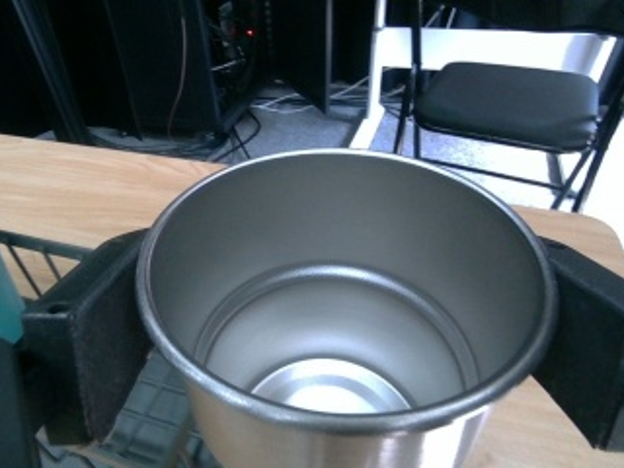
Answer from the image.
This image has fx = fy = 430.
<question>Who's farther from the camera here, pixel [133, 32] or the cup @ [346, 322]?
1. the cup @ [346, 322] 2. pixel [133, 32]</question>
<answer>2</answer>
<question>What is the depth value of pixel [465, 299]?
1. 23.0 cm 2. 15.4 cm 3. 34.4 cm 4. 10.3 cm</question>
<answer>4</answer>
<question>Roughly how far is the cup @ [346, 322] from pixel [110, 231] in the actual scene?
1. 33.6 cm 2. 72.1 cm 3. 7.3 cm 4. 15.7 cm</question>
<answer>1</answer>
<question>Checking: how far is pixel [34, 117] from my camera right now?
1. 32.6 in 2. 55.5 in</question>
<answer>2</answer>
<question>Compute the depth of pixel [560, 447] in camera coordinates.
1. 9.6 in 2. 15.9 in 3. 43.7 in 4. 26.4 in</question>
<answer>1</answer>
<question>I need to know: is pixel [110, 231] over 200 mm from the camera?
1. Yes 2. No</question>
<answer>1</answer>
